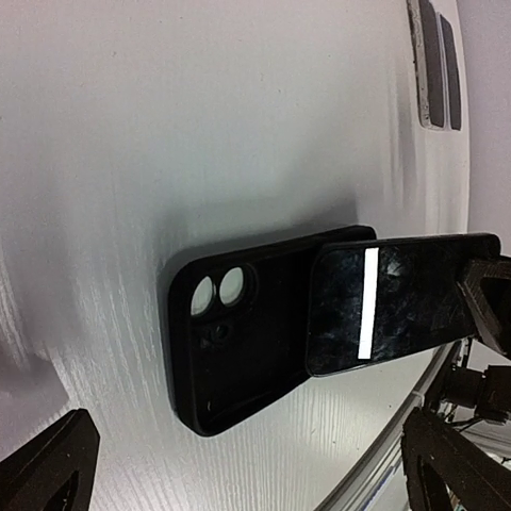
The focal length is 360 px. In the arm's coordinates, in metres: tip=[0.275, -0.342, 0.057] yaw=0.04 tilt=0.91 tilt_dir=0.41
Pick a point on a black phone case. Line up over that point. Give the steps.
Black phone case: pixel (238, 356)
Spot straight below the gripper: (152, 384)
Gap right in the image ≈ 0.039 m
Gap up in the image ≈ 0.000 m
Image right, in the arm's axes = (cos(yaw), sin(yaw)) = (cos(0.04), sin(0.04)) = (0.999, 0.040)
Image up, in the arm's axes = (-sin(yaw), cos(yaw)) = (-0.040, 0.999)
Move = gap right * image right + gap up * image up = 0.039 * (0.999, 0.040) + 0.000 * (-0.040, 0.999) = (0.039, 0.002) m
Goal = tip + move = (0.275, -0.342) + (0.039, 0.002) = (0.314, -0.340) m
Length of the move = sqrt(0.039^2 + 0.002^2) = 0.039 m
Lined up before moving (within 0.02 m)? 0.039 >= 0.02, so no
